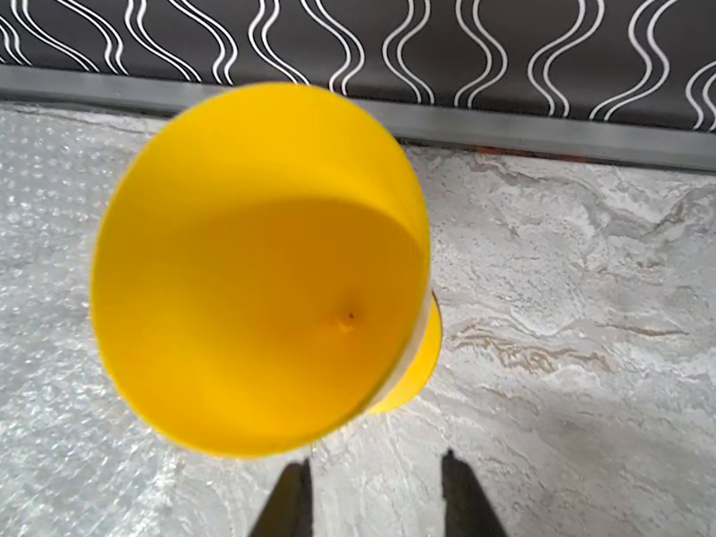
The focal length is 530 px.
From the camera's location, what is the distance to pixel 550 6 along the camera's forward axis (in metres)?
0.24

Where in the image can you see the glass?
(260,273)

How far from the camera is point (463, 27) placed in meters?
0.26

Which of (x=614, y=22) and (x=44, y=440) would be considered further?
(x=44, y=440)

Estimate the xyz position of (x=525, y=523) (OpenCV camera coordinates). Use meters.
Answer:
(0.077, 0.107, 0.255)

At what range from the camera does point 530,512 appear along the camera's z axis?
25.5cm

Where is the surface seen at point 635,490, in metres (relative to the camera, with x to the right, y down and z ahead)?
(0.127, 0.093, 0.249)

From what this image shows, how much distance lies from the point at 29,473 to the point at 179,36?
0.23 metres

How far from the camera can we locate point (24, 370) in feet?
1.02

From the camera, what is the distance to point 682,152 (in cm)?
28.1

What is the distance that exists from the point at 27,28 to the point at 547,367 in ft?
1.20

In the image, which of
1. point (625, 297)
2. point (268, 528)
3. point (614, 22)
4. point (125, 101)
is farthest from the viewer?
point (125, 101)

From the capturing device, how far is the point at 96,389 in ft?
0.99

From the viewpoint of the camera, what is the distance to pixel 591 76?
273mm

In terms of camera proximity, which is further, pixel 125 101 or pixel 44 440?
pixel 125 101

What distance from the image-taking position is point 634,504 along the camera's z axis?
0.25m

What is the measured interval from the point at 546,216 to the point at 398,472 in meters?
0.14

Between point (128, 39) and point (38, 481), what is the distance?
0.23 m
